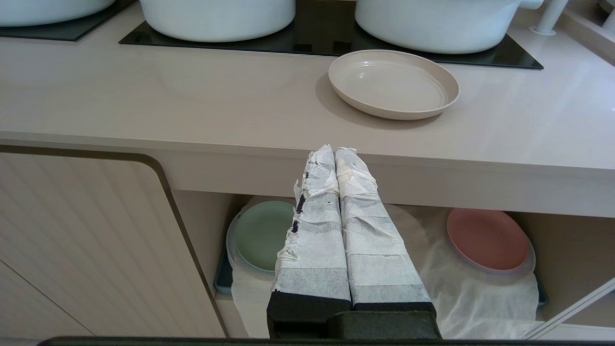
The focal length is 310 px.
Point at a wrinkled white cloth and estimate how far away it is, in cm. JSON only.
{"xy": [480, 293], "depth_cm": 71.2}
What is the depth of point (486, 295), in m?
0.712
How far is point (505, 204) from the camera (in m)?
0.440
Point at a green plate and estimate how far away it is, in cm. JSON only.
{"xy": [262, 235], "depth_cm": 78.0}
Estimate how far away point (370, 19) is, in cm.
62.2
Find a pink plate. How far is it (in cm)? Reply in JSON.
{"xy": [487, 238], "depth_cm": 78.7}
